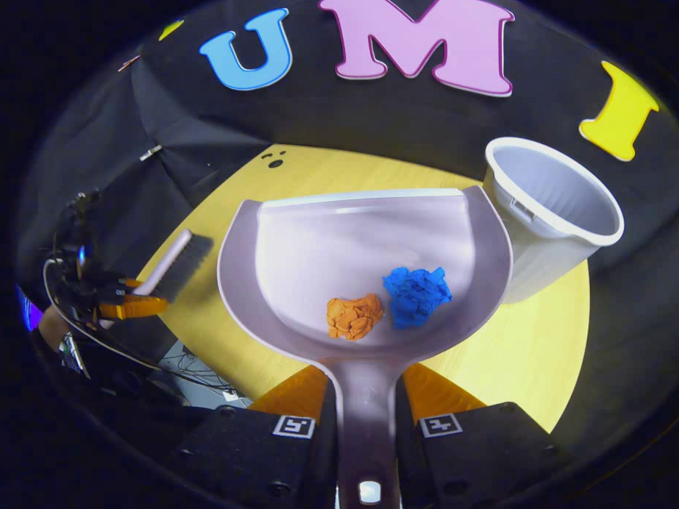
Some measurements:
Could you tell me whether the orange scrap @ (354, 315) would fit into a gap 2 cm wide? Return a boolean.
false

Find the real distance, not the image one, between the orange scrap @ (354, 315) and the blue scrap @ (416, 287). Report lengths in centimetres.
4.4

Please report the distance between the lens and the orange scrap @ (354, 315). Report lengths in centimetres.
14.2

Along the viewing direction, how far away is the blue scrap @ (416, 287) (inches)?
5.7

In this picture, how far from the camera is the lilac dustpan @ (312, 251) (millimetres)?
161

